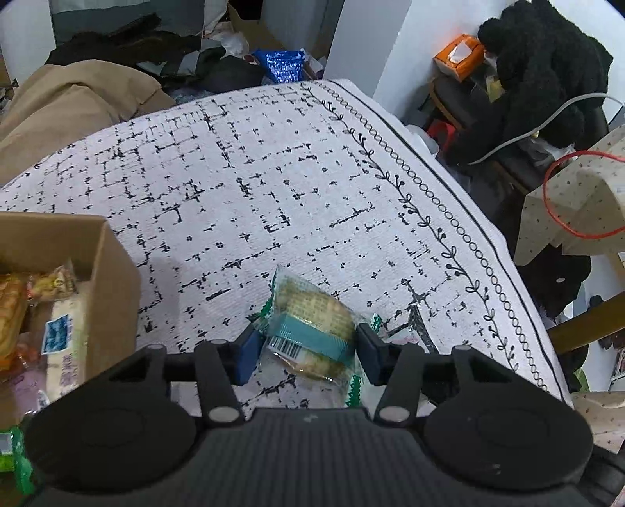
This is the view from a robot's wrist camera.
the cardboard box located at (109, 265) depth: 5.4 in.
distance camera to the patterned white cloth located at (274, 176): 11.0 in.
dist the cardboard box located at (109, 265) to the orange tissue box located at (461, 55): 34.6 in.
more distant: the orange tissue box located at (461, 55) or the spot at pixel (418, 234): The orange tissue box located at (461, 55).
the spot at pixel (384, 102) distance from viewpoint: 28.4 in.
less depth (the spot at pixel (403, 367) vs the spot at pixel (528, 265)): The spot at pixel (403, 367).
the spot at pixel (128, 71) camera range: 20.6 in.
